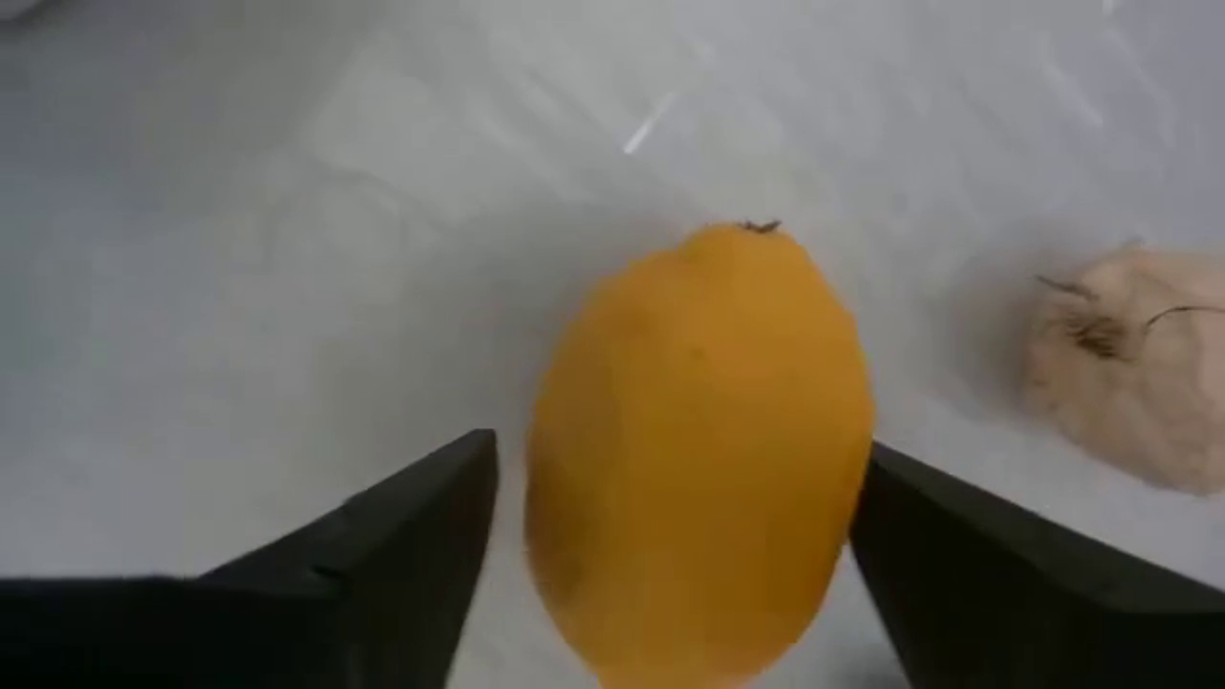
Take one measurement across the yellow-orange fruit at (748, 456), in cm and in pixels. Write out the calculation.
Real size ≈ 5.1 cm
Edges: (527, 456), (869, 456)
Apparent size = 869 - 527 = 342 px
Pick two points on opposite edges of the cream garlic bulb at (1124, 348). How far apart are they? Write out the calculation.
Real size ≈ 4.2 cm
Edges: (1124, 245), (1124, 469)
Apparent size = 469 - 245 = 224 px
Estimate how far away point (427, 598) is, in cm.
7.5
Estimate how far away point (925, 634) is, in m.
0.081
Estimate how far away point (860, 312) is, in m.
0.130
